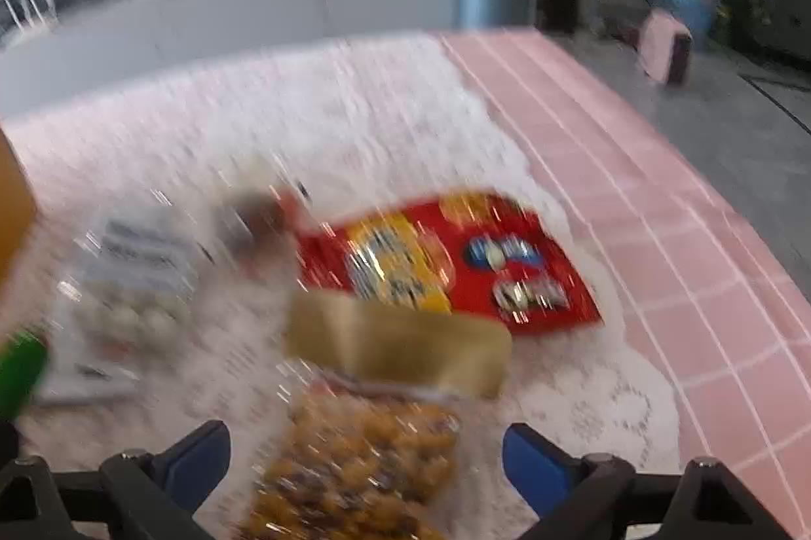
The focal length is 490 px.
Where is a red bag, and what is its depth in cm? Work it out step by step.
Position in the image: (475, 253)
Edges: (339, 227), (582, 281)
Apparent span = √((582 - 339)² + (281 - 227)²) = 249 px
True span ≈ 11.5 cm
Distance = focal length · true span / apparent span = 490 · 11.5 / 249 = 22.6 cm
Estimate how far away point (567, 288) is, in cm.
20.3
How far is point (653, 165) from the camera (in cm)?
29.8
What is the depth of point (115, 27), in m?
1.258
